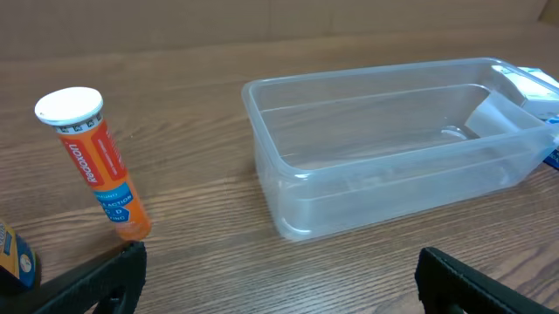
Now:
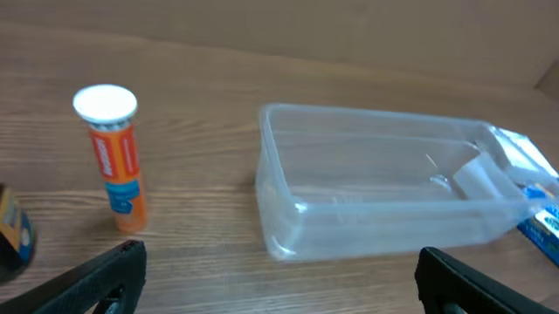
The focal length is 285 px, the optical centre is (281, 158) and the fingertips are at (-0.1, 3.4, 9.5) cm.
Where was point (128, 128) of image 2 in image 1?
[100, 126]
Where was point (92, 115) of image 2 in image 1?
[55, 118]
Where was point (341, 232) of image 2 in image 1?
[353, 199]
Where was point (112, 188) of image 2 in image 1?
[102, 197]
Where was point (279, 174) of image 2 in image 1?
[272, 149]
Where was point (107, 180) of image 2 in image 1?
[95, 189]
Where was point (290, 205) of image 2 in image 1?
[290, 178]
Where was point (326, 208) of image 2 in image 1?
[330, 173]
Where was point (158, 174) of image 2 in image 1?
[155, 179]
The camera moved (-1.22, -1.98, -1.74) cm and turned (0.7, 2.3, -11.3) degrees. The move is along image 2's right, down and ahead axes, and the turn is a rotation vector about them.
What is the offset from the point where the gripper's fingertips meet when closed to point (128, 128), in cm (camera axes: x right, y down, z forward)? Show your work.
Same point in image 1: (100, 126)
Lens distortion: small
Without the rotation = (100, 126) rotated by (-0.7, -2.3, 11.3) degrees = (94, 92)
Disparity in y = 92 - 128 = -36 px
Pixels from centre = 92 - 158 = -66 px
Depth = (focal length * move down - pixels from centre * move ahead) / disparity = (285 * (-1.98) - (-66) * (-1.74)) / (-36) = (-564.3 - 114.84) / (-36) = -679.14 / (-36) = 18.9 cm
Right of the camera = (x - centre x) * depth / focal length = (128 - 281) * 18.9 / 285 = -10.1 cm
Down from the camera = (y - centre y) * depth / focal length = (128 - 158) * 18.9 / 285 = -2.0 cm
From the fingertips = (right, down, depth) - fingertips = (-10.1, -2.0, 18.9) - (-0.1, 3.4, 9.5) = (-10.0, -5.4, 9.4) cm
Would closing now pinch that exact spot? no
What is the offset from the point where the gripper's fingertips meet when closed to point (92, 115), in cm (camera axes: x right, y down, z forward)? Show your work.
Same point in image 1: (55, 118)
Lens distortion: small
Without the rotation = (55, 118) rotated by (-0.7, -2.3, 11.3) degrees = (49, 74)
Disparity in x = 49 - 92 = -43 px
Pixels from centre = 49 - 281 = -232 px
Depth = (focal length * move right - pixels from centre * move ahead) / disparity = (285 * (-1.22) - (-232) * (-1.74)) / (-43) = (-347.7 - 403.68) / (-43) = -751.38 / (-43) = 17.5 cm
Right of the camera: about -11.8 cm
Down from the camera: about -2.6 cm
From the fingertips = (right, down, depth) - fingertips = (-11.8, -2.6, 17.5) - (-0.1, 3.4, 9.5) = (-11.7, -6.0, 8.0) cm
Would closing now pinch that exact spot? no
